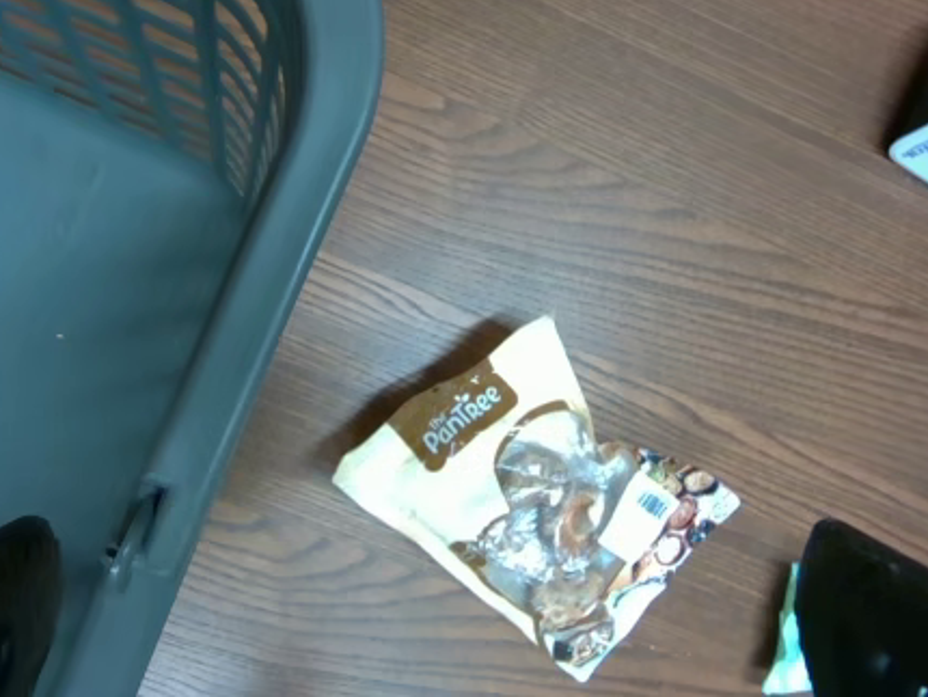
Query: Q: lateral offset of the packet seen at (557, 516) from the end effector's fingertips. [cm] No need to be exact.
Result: I'd say 8 centimeters right.
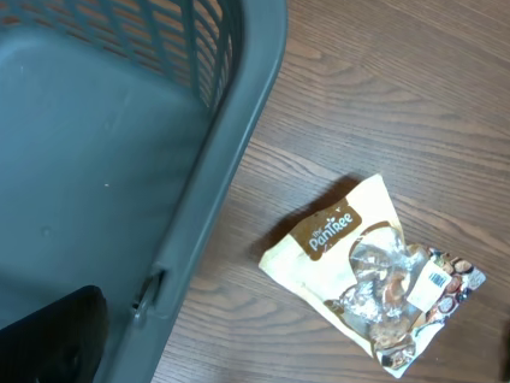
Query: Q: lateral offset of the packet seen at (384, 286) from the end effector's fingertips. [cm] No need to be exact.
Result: I'd say 8 centimeters right.
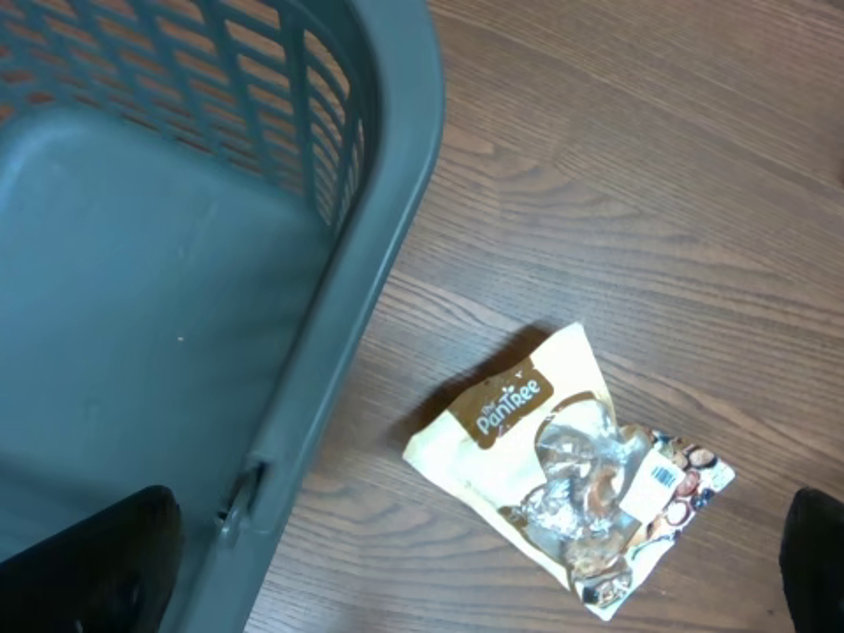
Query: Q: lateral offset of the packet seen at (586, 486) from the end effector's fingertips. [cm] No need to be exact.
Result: I'd say 8 centimeters right.
